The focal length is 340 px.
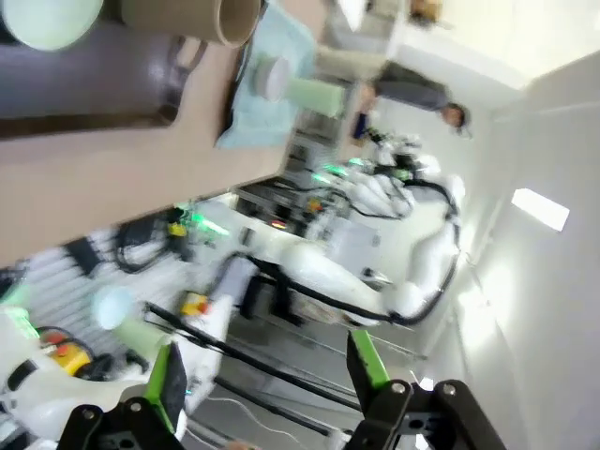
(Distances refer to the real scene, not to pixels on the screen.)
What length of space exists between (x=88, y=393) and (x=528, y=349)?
2449 mm

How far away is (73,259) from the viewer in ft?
1.912

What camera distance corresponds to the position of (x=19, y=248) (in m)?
0.328

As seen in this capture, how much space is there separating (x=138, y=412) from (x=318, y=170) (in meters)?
2.471

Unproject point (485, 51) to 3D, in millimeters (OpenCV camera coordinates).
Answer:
(2424, -2279, 3372)

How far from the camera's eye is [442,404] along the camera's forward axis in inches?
3.47

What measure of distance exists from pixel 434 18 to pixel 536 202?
8.219 feet

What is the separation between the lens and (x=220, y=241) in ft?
3.514

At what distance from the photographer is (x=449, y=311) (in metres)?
3.735

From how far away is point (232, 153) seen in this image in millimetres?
798

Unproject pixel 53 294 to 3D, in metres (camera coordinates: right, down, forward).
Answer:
(-0.481, 0.126, 0.561)

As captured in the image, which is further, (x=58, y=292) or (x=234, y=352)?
(x=234, y=352)

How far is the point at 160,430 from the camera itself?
0.082m

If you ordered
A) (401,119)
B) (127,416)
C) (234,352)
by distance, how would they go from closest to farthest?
(127,416) < (234,352) < (401,119)

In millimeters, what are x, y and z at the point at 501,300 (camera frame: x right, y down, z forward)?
(1823, 596, 2551)

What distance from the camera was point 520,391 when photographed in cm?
168.9

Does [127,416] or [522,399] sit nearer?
[127,416]

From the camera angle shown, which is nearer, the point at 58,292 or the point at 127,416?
the point at 127,416

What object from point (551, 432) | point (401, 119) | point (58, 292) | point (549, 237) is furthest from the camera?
point (401, 119)

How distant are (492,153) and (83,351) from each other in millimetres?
4728

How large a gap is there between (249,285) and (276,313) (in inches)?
27.12

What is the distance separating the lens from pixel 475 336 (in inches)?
107.27

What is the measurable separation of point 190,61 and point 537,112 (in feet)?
11.801
